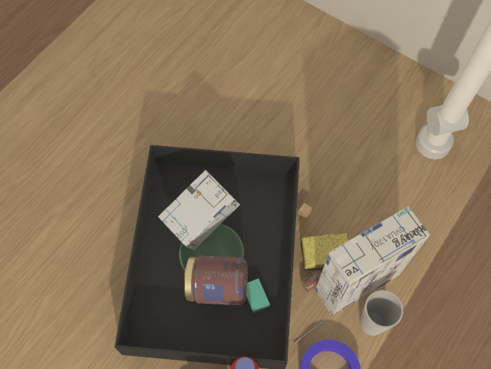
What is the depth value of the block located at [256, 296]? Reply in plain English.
About 117.8 cm.

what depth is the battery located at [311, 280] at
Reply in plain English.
The battery located at [311, 280] sits about 118.6 cm away.

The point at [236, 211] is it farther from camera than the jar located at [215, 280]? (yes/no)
yes

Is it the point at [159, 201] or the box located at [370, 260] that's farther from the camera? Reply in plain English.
The point at [159, 201] is the more distant one.

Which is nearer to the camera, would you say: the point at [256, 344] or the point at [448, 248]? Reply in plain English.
That would be the point at [256, 344].

